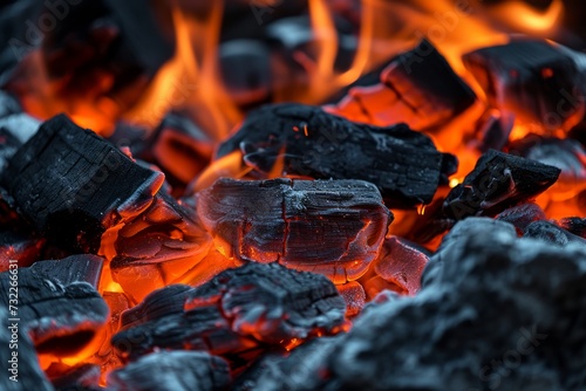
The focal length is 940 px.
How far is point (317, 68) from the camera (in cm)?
50.1
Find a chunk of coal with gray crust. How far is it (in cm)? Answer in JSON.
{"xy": [343, 152], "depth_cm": 38.7}
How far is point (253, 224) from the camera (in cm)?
35.1
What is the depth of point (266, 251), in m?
0.345
